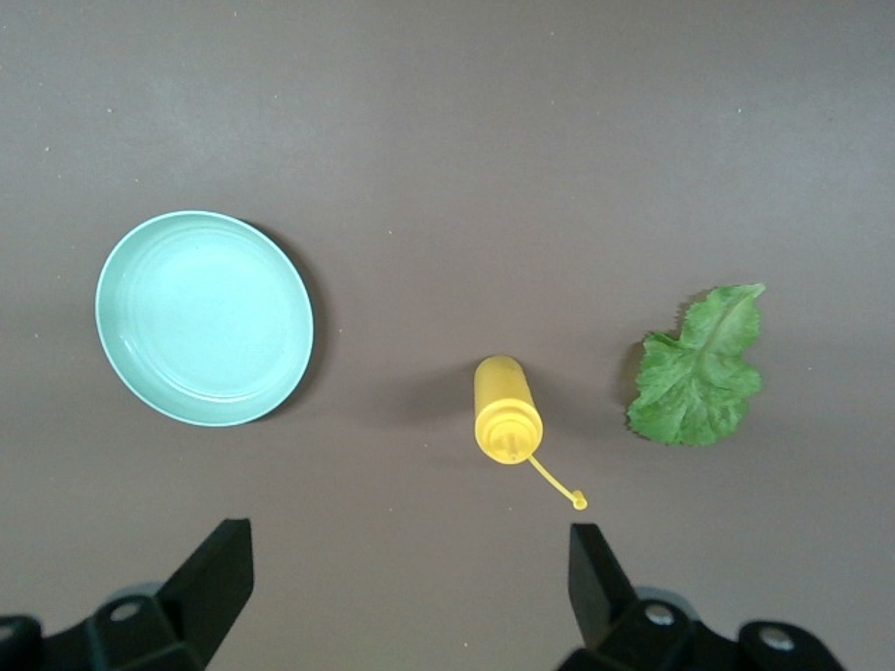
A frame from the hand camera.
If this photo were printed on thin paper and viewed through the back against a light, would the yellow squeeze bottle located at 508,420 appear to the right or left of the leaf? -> right
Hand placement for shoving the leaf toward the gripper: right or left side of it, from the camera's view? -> right
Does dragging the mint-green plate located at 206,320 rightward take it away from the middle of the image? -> no
